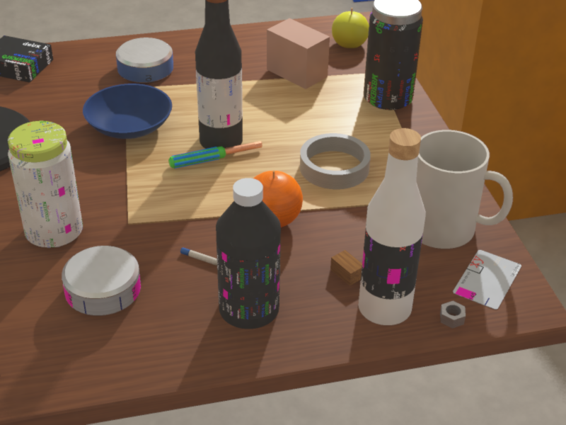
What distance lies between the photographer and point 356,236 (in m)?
1.147

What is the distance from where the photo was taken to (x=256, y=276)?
0.976 metres

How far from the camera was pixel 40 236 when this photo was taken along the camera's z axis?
110.3 cm

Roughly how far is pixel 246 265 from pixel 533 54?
1413 millimetres

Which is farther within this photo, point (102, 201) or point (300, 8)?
point (300, 8)

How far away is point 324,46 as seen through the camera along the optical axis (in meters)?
1.384

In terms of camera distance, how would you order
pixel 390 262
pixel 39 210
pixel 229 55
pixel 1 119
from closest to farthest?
pixel 390 262 < pixel 39 210 < pixel 229 55 < pixel 1 119

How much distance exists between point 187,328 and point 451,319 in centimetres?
28.8

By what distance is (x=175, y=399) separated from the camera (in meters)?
0.961

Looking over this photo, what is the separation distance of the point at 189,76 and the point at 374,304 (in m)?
0.565

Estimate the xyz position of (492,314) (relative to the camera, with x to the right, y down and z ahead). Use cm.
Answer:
(23.4, 11.4, 104.8)

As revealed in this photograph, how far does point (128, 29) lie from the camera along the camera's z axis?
10.725 feet

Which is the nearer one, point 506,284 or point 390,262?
point 390,262

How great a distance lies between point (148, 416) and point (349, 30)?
967 millimetres

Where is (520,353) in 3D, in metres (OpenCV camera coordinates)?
(0.541, 0.322, 2.137)

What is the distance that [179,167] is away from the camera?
1241 mm

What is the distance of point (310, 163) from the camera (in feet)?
3.990
